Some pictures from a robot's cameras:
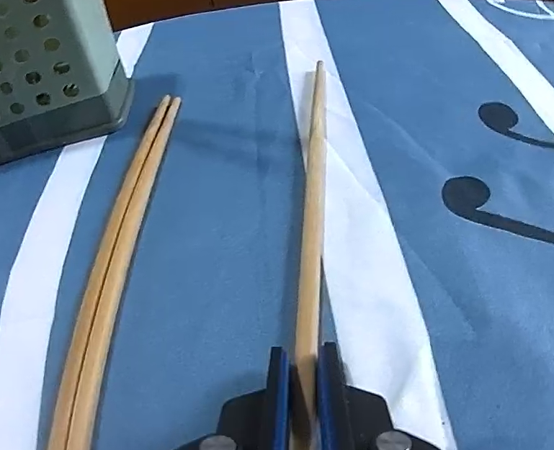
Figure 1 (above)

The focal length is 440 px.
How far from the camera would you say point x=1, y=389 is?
5.2 inches
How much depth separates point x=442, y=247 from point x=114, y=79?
3.1 inches
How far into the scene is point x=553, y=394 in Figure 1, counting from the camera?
4.3 inches
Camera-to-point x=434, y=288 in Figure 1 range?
5.6 inches
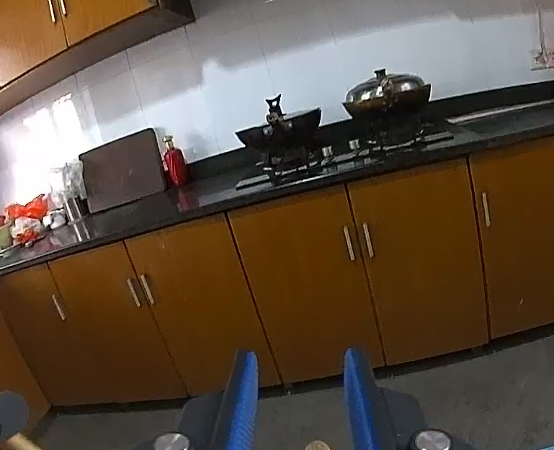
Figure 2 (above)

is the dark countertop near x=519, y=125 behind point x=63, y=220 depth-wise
no
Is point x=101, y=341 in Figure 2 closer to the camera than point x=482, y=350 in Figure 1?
no
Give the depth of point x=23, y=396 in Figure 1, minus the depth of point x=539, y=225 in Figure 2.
-43.9 inches
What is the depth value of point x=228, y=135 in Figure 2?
74.1 inches
